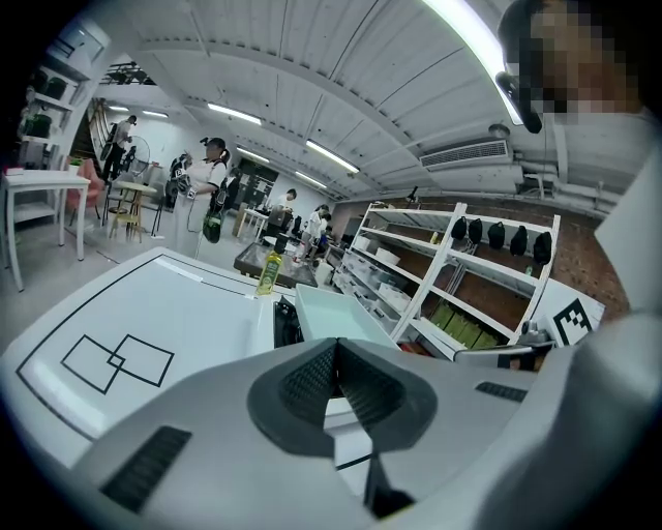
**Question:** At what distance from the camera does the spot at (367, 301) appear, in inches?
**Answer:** The spot at (367, 301) sits about 83.1in away.

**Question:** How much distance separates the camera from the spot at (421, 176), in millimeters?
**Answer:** Depth: 2739mm.

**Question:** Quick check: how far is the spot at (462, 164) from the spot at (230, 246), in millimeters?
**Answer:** Just about 4307mm.

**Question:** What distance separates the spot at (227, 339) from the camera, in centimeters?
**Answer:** Maybe 26.5cm.

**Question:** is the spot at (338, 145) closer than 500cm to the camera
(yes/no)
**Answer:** yes

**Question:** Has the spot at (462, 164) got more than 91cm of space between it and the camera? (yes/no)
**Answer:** yes

